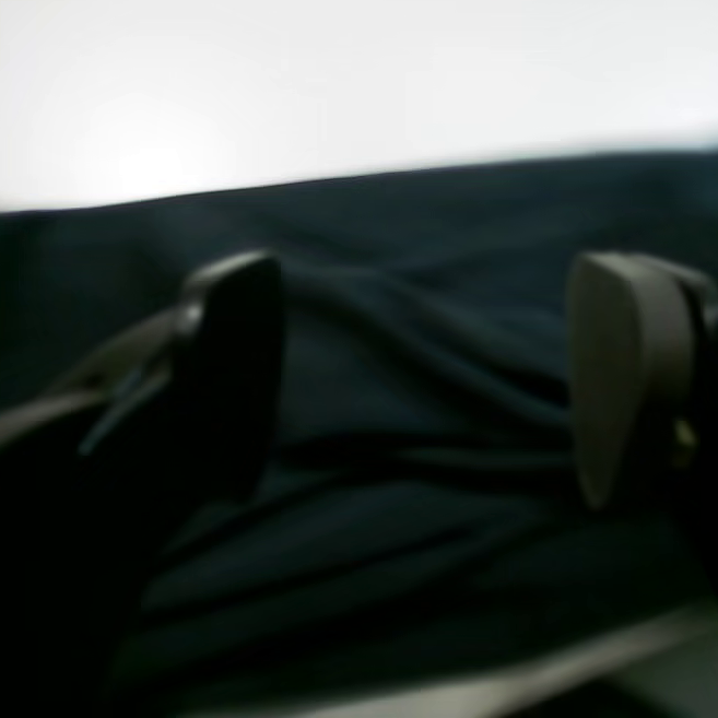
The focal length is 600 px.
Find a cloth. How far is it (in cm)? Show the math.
Position in the image: (413, 563)
Opposite edges: (384, 175), (445, 674)
Span in pixels = sqrt((445 - 384)**2 + (674 - 175)**2) = 503 px
Actual span ~ 17.2 cm
Depth = focal length * actual span / span in pixels = 600 * 17.2 / 503 = 20.5 cm
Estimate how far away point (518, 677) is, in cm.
18.9
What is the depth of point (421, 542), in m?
0.191
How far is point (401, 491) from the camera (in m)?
0.194
